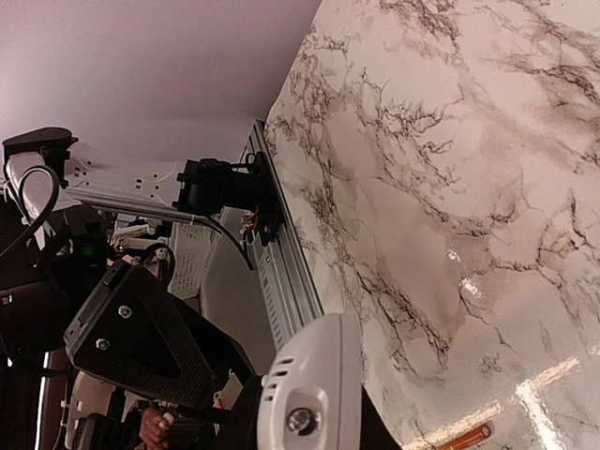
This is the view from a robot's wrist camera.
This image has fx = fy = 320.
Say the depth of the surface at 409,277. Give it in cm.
24.5 centimeters

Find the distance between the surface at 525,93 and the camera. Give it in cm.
16.3 centimeters

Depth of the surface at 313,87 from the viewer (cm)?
45.4 centimeters

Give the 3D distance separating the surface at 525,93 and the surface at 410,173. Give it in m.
0.119 meters

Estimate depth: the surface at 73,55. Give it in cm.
47.7 centimeters

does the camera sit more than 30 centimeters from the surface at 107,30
yes

